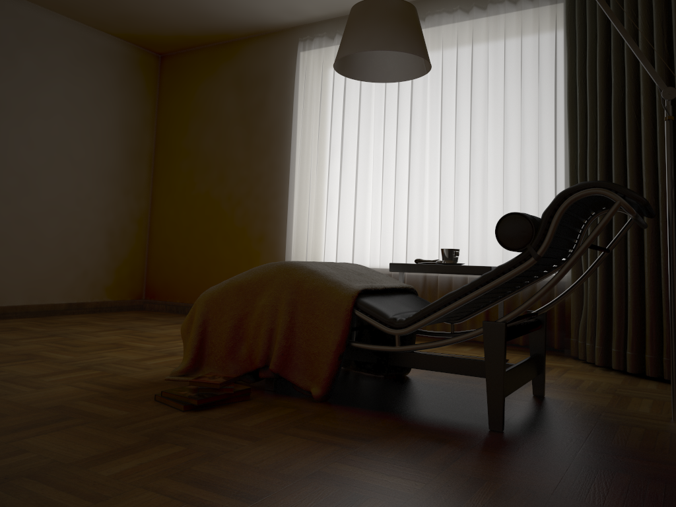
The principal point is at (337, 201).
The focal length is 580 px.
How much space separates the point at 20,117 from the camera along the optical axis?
4522 mm

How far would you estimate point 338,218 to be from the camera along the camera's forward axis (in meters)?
4.36

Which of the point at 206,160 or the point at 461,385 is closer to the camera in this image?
the point at 461,385

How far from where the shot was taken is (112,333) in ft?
12.4

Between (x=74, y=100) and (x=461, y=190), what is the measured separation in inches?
130

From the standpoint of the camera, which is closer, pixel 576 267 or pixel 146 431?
pixel 146 431

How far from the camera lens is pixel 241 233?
498cm

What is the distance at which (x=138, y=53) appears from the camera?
552cm

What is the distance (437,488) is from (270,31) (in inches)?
170

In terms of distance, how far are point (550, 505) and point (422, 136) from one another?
9.96 ft

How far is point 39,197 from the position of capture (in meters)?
4.64

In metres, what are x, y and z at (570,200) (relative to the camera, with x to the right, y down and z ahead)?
(0.73, 0.00, 1.82)

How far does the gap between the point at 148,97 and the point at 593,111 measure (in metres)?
4.04

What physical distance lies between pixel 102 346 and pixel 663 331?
2899 millimetres

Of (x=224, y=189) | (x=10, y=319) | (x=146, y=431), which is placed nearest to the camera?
(x=146, y=431)

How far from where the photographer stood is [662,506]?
4.27 ft

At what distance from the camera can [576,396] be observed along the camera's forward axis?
7.84ft

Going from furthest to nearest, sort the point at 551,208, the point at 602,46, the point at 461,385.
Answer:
the point at 602,46 → the point at 461,385 → the point at 551,208

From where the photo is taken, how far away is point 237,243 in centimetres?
499

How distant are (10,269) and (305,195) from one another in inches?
91.1

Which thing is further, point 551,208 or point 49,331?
point 49,331

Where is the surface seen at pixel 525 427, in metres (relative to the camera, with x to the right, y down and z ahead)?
(0.61, 0.74, 1.90)

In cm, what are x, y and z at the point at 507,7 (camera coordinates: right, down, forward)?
(114, -129, 390)
